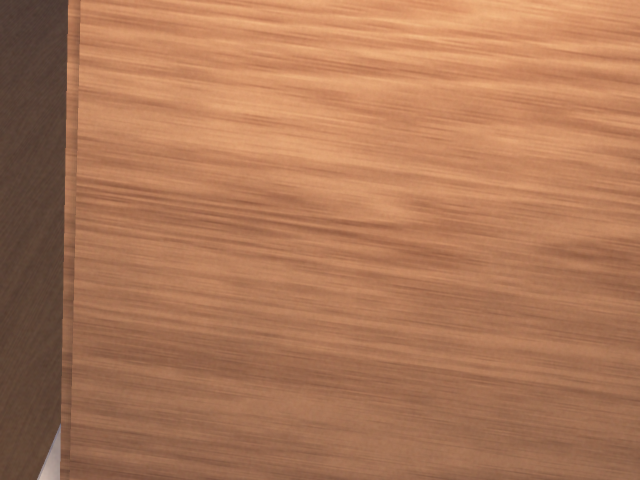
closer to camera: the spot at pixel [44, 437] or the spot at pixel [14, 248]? the spot at pixel [44, 437]
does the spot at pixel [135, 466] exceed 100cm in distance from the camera no
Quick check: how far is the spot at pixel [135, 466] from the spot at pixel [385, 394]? 18.1cm
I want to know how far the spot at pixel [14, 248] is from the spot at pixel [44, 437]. 61.1cm
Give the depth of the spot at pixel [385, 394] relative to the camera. 69.9cm
